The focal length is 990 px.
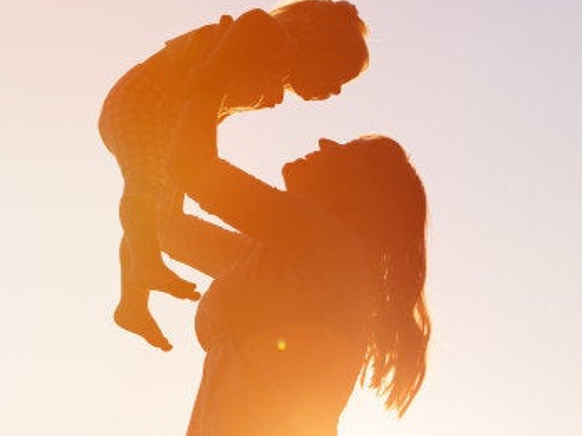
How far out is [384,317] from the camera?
448 centimetres

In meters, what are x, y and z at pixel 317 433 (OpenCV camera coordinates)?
(0.11, 0.85, 3.92)

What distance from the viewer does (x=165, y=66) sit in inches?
157

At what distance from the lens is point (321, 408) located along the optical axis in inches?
156

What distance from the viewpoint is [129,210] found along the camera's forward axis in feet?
12.4

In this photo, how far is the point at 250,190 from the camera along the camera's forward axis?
12.5 feet

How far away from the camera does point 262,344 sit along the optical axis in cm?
394

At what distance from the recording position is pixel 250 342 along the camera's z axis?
394 cm

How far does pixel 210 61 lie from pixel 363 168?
3.84ft

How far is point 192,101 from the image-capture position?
3641mm

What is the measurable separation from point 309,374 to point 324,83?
126 centimetres

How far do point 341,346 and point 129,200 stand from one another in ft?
3.42

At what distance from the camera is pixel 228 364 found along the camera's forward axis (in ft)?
12.9

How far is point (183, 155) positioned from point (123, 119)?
0.40 metres

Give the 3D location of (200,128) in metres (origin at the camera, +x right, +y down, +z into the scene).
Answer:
(-0.33, -0.33, 3.62)

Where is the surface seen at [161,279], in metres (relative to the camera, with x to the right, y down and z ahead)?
(-0.48, 0.23, 3.68)

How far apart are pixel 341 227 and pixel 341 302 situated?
312 mm

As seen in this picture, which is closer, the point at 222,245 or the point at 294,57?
the point at 294,57

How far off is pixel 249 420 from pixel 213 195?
2.86 feet

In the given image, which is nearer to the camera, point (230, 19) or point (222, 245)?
point (230, 19)
